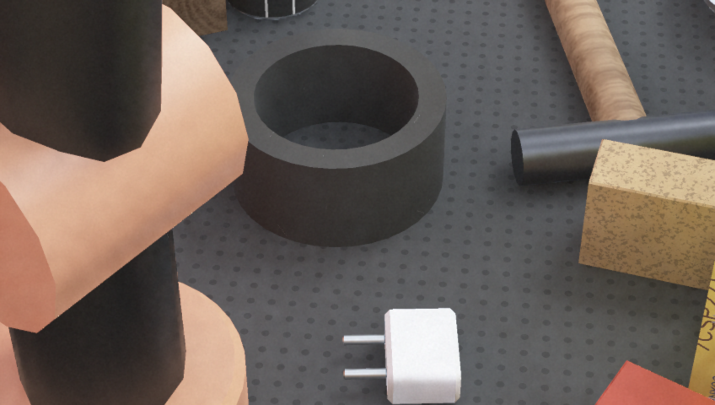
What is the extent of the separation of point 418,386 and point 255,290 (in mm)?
98

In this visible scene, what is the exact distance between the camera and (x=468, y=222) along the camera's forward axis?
0.748 meters

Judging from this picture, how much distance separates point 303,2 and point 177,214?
0.319 metres

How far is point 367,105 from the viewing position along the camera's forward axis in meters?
0.790

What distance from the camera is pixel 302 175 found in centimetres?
70.9

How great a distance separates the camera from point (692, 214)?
2.256 ft

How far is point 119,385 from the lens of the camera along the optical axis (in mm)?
600

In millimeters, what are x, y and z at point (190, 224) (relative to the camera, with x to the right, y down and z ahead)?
(-78, 10, 747)

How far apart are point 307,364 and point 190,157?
0.535ft

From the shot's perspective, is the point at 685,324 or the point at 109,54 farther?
the point at 685,324

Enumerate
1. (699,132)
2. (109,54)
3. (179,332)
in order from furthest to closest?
(699,132) → (179,332) → (109,54)

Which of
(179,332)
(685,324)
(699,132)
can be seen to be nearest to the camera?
(179,332)

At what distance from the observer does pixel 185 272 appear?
0.724m

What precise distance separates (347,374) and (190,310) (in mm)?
70

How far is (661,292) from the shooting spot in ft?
2.343

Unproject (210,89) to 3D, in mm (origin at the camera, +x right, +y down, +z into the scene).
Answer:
(-50, -39, 552)

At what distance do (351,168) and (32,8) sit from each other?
253 mm

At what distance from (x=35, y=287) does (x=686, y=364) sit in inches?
11.54

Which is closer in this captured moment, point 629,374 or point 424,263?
point 629,374

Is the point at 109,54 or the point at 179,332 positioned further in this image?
the point at 179,332

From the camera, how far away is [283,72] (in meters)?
0.767

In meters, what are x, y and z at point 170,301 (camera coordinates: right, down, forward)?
(-0.069, 0.037, 0.599)

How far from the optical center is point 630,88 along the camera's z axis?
2.567 ft
